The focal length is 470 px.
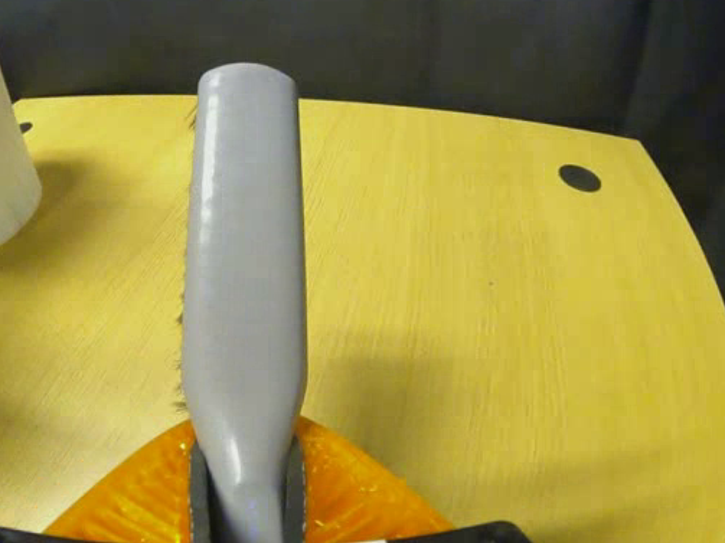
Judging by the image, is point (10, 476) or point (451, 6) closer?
point (10, 476)

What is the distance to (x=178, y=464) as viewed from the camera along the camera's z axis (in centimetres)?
10.3

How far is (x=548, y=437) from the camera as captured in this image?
24.4 cm

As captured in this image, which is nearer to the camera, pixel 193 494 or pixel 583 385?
pixel 193 494

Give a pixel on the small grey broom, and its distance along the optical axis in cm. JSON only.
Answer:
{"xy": [245, 249], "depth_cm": 12.2}

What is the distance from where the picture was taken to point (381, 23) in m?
0.50

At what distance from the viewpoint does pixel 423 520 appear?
91mm

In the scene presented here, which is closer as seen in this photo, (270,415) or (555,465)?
(270,415)

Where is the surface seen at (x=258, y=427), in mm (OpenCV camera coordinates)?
(-23, 43, 108)

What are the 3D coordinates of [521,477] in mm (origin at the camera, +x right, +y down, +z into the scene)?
(94, 123, 227)

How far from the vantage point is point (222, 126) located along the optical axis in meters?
0.13

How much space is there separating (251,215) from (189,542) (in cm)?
9.4

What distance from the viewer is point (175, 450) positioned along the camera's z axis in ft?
0.36

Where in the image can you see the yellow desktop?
[476,306]

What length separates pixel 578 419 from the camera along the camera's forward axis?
0.25 m

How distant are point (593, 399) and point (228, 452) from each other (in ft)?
0.79

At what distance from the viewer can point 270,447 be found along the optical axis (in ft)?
0.35

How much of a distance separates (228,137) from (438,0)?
0.47 meters

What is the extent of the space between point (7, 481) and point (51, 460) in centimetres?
3.2
